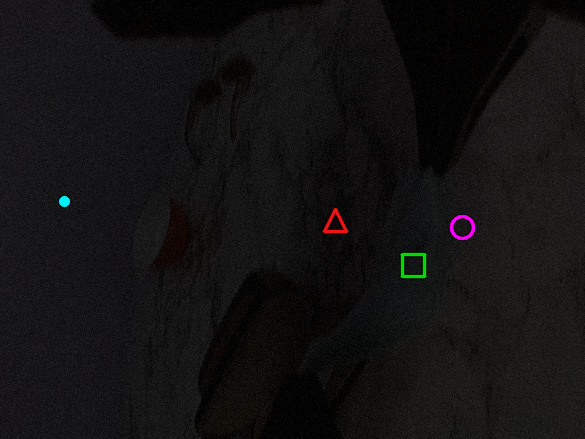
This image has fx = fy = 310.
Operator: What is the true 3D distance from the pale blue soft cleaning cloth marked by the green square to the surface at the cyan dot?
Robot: Approximately 55.8 centimeters.
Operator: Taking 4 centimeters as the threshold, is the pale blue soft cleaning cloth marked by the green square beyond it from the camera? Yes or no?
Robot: Yes
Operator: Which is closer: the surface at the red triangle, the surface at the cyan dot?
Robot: That would be the surface at the red triangle.
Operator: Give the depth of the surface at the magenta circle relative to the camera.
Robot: About 20.6 centimeters.
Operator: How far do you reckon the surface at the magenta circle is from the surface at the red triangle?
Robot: 11.5 centimeters or so.
